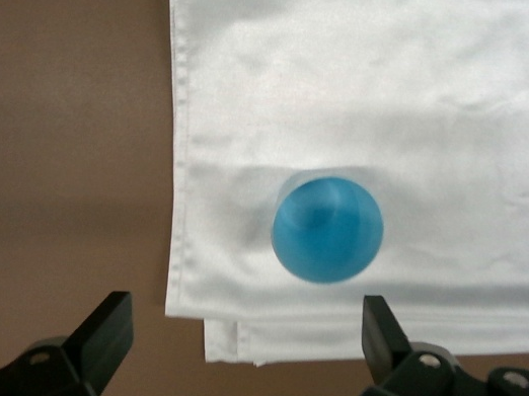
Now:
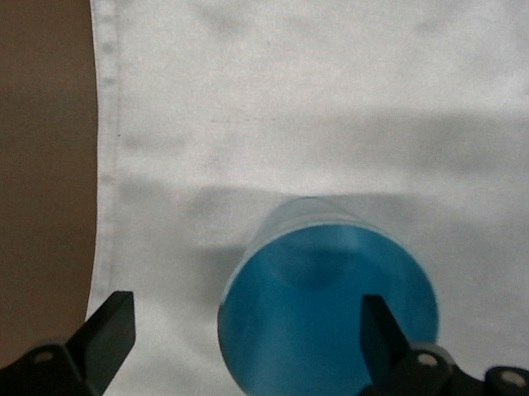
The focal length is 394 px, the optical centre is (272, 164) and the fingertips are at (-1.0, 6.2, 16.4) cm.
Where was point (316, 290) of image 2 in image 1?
[316, 227]
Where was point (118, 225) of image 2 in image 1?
[187, 193]
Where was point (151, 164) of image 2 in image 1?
[209, 153]
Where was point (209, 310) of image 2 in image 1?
[248, 244]
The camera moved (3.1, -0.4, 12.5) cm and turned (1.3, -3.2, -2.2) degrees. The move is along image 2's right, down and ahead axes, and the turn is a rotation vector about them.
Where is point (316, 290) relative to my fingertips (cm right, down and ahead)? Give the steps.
Match in image 1: (316, 227)
Lens distortion: small
With the camera's turn undone = (316, 227) rotated by (-1.3, 3.2, 2.2) degrees = (336, 239)
Parallax in y = 239 - 290 = -51 px
Pixels from centre = 239 - 164 = 75 px
Depth = (focal length * move down - pixels from centre * move ahead) / parallax = (394 * (-0.4) - 75 * 12.5) / (-51) = (-157.6 - 937.5) / (-51) = -1095.1 / (-51) = 21.5 cm
Right of the camera = (x - centre x) * depth / focal length = (316 - 272) * 21.5 / 394 = 2.4 cm
Down from the camera = (y - centre y) * depth / focal length = (290 - 164) * 21.5 / 394 = 6.9 cm
From the fingertips = (right, down, depth) - fingertips = (2.4, 6.9, 21.5) - (-1.0, 6.2, 16.4) = (3.4, 0.7, 5.1) cm
Between the fingers? no
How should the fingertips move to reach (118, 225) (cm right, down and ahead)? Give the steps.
Match in image 1: (187, 193)
Lens distortion: small
With the camera's turn undone = (187, 193) rotated by (-1.3, 3.2, 2.2) degrees = (208, 199)
Parallax in x = 208 - 118 = 90 px
Pixels from centre = 208 - 272 = -64 px
Depth = (focal length * move right - pixels from centre * move ahead) / parallax = (394 * 3.1 - (-64) * 12.5) / 90 = (1221.4 - (-800)) / 90 = 2021.4 / 90 = 22.5 cm
Right of the camera = (x - centre x) * depth / focal length = (118 - 272) * 22.5 / 394 = -8.8 cm
Down from the camera = (y - centre y) * depth / focal length = (225 - 164) * 22.5 / 394 = 3.5 cm
From the fingertips = (right, down, depth) - fingertips = (-8.8, 3.5, 22.5) - (-1.0, 6.2, 16.4) = (-7.8, -2.7, 6.1) cm
Between the fingers? no
